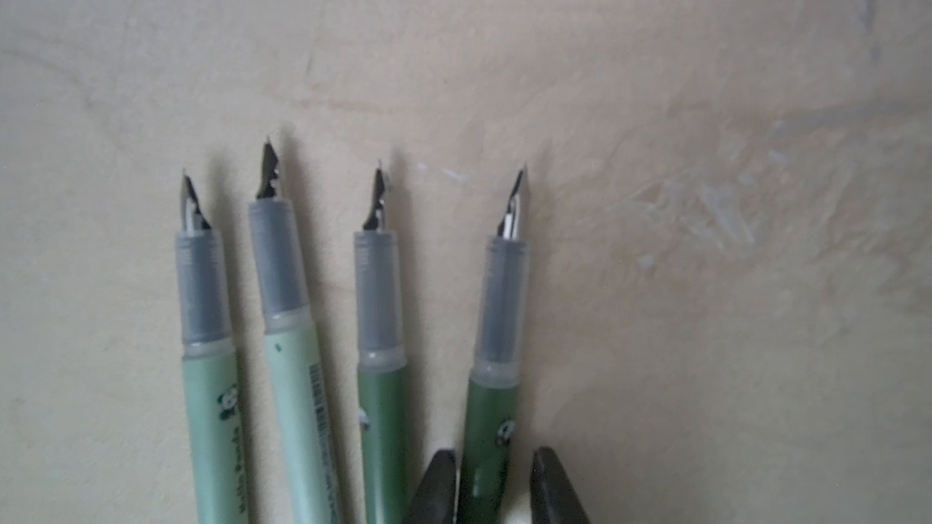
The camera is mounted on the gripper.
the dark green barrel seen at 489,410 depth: 93 millimetres
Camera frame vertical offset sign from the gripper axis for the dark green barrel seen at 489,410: Up
